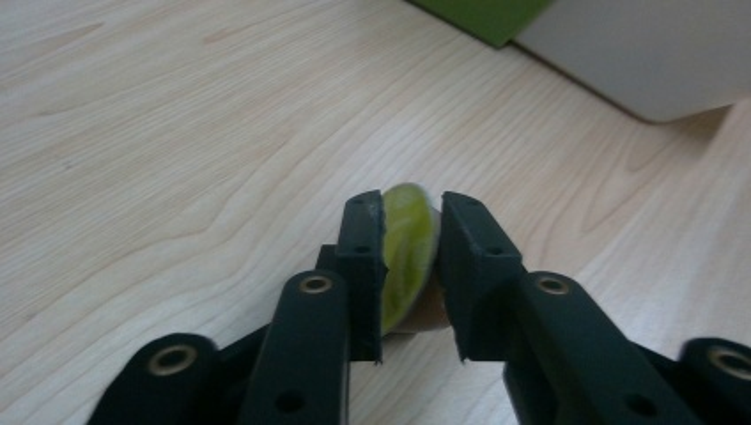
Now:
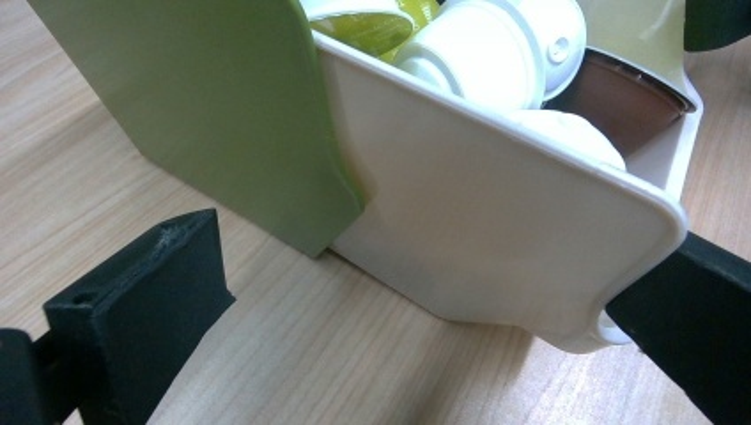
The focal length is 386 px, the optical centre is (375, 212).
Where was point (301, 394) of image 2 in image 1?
[497, 116]
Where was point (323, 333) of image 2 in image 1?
[508, 90]
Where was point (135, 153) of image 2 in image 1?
out of view
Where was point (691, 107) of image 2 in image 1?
out of view
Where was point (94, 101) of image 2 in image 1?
out of view
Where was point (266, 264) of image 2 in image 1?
[461, 48]
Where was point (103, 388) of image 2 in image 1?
on the gripper
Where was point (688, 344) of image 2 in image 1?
on the gripper
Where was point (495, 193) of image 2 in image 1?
out of view
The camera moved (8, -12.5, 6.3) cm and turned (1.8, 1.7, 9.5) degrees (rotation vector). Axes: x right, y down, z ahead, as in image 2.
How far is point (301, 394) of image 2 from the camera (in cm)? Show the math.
In image 1: (497, 116)
Lens distortion: small
With the camera's turn undone = (497, 116) rotated by (-1.8, -1.7, -9.5) degrees = (467, 112)
Disparity in y = 112 − 394 = -282 px
Pixels from centre = 112 − 212 = -100 px
Depth = (focal length × move down − pixels from centre × move ahead) / disparity = (386 × (-12.5) − (-100) × 6.3) / (-282) = (-4825 − (-630)) / (-282) = -4195 / (-282) = 14.9 cm
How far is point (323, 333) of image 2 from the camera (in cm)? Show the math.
In image 1: (508, 90)
Lens distortion: small
With the camera's turn undone = (508, 90) rotated by (-1.8, -1.7, -9.5) degrees = (474, 85)
Disparity in y = 85 − 333 = -248 px
Pixels from centre = 85 − 212 = -127 px
Depth = (focal length × move down − pixels from centre × move ahead) / disparity = (386 × (-12.5) − (-127) × 6.3) / (-248) = (-4825 − (-800.1)) / (-248) = -4024.9 / (-248) = 16.2 cm
